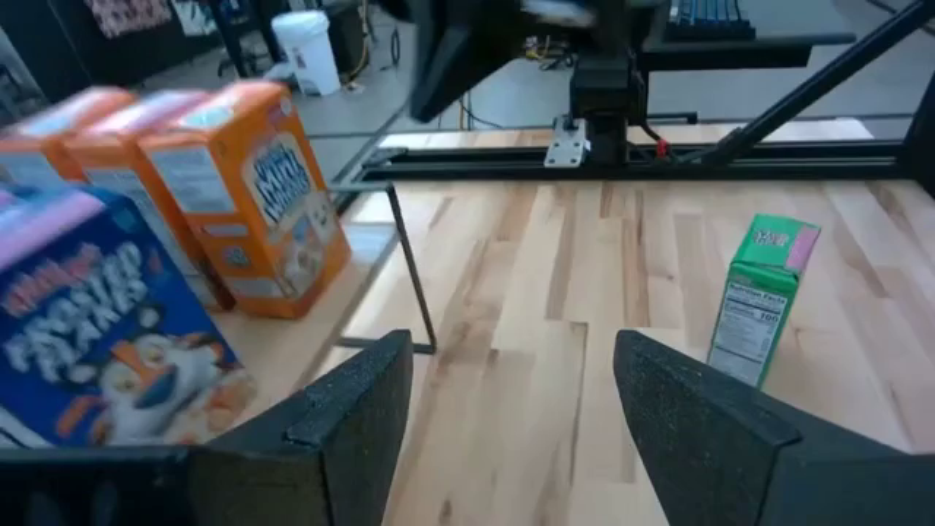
which way does the green cereal box at 770,260 need to move to get to the orange cereal box at 37,162? left or right?
[a] right [b] left
b
State whether the fingertips appear to the right or left of the blue cereal box at 124,374 in the image.
[a] left [b] right
b
Relative to where the green cereal box at 770,260 is, is the blue cereal box at 124,374 farther from the lens or closer to it?
[a] closer [b] farther
a
